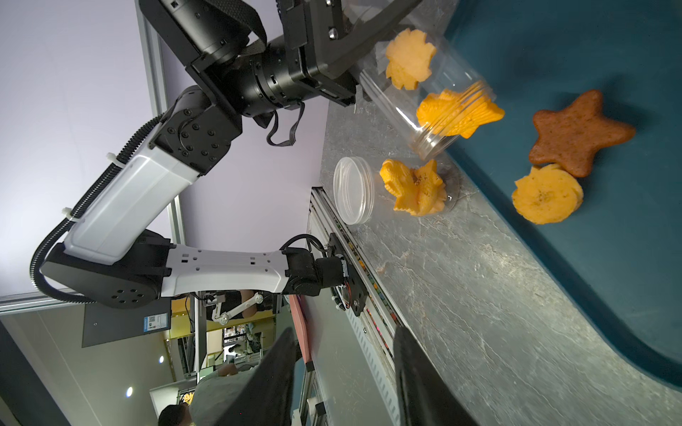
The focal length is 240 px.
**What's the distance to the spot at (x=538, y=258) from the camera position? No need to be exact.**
That's 0.18 meters.

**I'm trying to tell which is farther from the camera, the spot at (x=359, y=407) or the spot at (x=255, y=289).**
That's the spot at (x=359, y=407).

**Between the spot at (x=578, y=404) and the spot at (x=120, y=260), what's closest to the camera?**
The spot at (x=578, y=404) is nearer the lens.

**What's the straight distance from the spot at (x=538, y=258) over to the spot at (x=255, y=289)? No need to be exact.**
Straight line: 0.42 meters.

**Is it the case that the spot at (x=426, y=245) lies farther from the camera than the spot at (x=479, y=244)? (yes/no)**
Yes.

